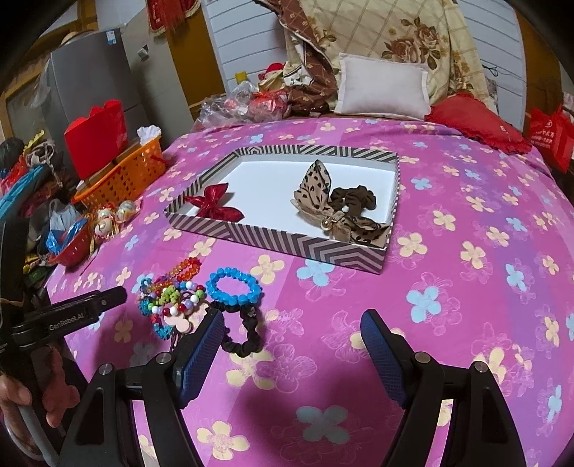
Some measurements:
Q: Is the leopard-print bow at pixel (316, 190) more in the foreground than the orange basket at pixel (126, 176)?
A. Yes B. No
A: A
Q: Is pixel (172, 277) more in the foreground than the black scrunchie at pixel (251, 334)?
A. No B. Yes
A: A
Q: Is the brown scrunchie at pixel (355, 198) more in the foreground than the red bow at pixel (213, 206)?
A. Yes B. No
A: A
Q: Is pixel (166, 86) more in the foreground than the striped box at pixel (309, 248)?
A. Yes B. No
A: B
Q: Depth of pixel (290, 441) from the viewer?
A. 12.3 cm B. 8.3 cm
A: A
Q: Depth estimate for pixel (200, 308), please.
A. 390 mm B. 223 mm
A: B
